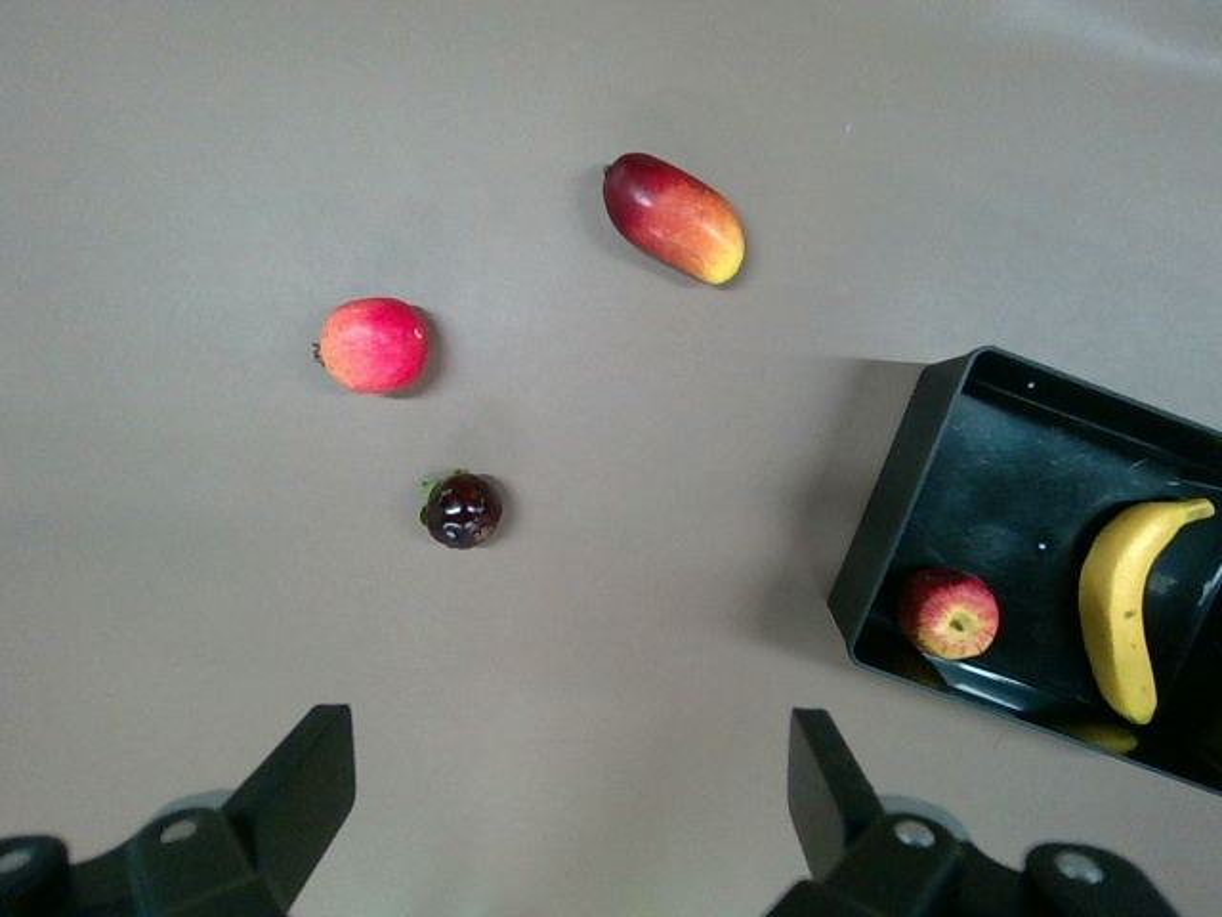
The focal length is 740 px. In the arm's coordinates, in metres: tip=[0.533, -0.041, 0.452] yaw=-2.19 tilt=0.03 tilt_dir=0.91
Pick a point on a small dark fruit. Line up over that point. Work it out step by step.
Small dark fruit: pixel (461, 514)
Where the gripper would land: (620, 493)
Gap right in the picture ≈ -0.122 m
Gap up in the picture ≈ -0.010 m
Picture right, in the arm's axes = (cos(yaw), sin(yaw)) = (cos(-2.19), sin(-2.19)) = (-0.580, -0.814)
Picture up, in the arm's axes = (-sin(yaw), cos(yaw)) = (0.814, -0.580)
Move = gap right · picture right + gap up · picture up = -0.122 · (-0.580, -0.814) + (-0.010) · (0.814, -0.580) = (0.063, 0.105) m
Target = tip + move = (0.533, -0.041) + (0.063, 0.105) = (0.596, 0.064) m
Distance to move = √(0.063² + 0.105²) = 0.122 m
Lined up before moving (within 0.02 m)? 0.122 ≥ 0.02, so no
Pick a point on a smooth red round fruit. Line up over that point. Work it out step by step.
Smooth red round fruit: pixel (371, 344)
Where the gripper would land: (620, 493)
Gap right in the picture ≈ -0.179 m
Gap up in the picture ≈ 0.120 m
Picture right, in the arm's axes = (cos(yaw), sin(yaw)) = (cos(-2.19), sin(-2.19)) = (-0.580, -0.814)
Picture up, in the arm's axes = (-sin(yaw), cos(yaw)) = (0.814, -0.580)
Move = gap right · picture right + gap up · picture up = -0.179 · (-0.580, -0.814) + 0.120 · (0.814, -0.580) = (0.201, 0.076) m
Target = tip + move = (0.533, -0.041) + (0.201, 0.076) = (0.734, 0.035) m
Distance to move = √(0.201² + 0.076²) = 0.215 m
Lined up before moving (within 0.02 m)? 0.215 ≥ 0.02, so no
